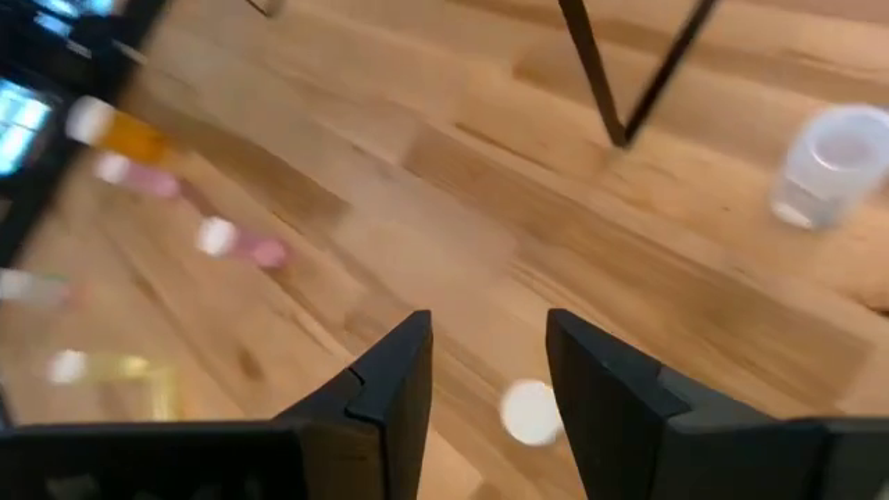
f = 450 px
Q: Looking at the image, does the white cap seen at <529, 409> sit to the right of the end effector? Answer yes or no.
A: Yes
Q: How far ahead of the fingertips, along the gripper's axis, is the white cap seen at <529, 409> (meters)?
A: The fingertips would draw level with the white cap seen at <529, 409> after a forward move of 0.113 meters.
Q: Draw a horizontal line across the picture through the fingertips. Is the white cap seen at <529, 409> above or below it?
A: The white cap seen at <529, 409> appears below the fingertips in the picture.
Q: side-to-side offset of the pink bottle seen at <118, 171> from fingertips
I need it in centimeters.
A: Centering the tool tip on the pink bottle seen at <118, 171> calls for a sideways translation of 32.1 centimeters to the left.
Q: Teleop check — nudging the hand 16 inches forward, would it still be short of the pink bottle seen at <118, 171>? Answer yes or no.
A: No
